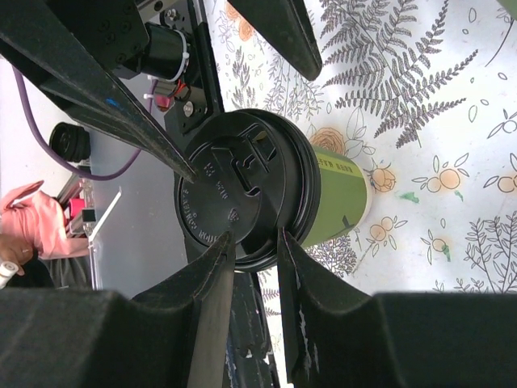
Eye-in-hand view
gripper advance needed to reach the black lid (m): 0.023
